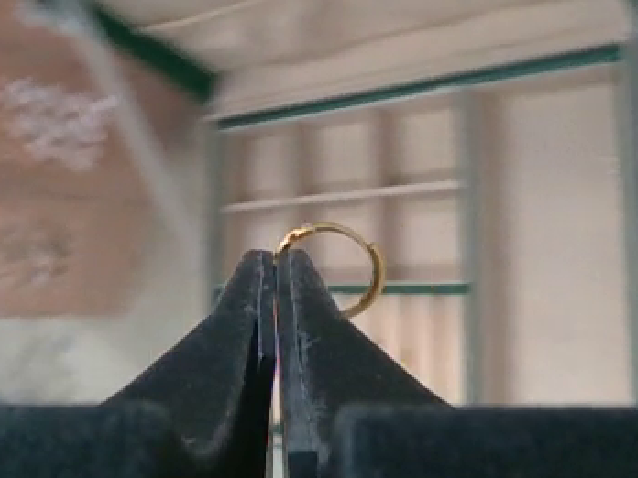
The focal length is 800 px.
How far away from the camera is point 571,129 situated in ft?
1.046

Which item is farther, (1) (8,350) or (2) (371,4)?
(1) (8,350)

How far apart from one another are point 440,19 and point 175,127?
249mm

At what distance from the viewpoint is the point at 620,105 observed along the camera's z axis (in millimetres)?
302

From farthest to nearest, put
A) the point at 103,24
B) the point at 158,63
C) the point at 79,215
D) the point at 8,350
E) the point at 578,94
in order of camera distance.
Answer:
the point at 8,350
the point at 79,215
the point at 158,63
the point at 103,24
the point at 578,94

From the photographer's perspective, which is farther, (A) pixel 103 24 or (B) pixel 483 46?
(A) pixel 103 24

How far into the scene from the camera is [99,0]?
1.199ft

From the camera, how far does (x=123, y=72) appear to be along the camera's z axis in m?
0.490

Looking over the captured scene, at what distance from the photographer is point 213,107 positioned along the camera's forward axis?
425 millimetres

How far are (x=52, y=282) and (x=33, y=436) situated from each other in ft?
1.645

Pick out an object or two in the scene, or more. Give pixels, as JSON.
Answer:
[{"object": "tiny gold ring", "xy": [341, 260]}]

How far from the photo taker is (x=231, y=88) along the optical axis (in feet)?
1.367

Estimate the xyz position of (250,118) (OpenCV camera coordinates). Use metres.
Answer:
(-0.036, -0.063, 0.411)

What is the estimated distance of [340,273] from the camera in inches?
15.16

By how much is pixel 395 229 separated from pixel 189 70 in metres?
0.139

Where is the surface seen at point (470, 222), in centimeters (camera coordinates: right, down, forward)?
(6.1, -0.7, 32.9)

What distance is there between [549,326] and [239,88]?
19.7 centimetres

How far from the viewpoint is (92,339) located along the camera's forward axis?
57.9 cm
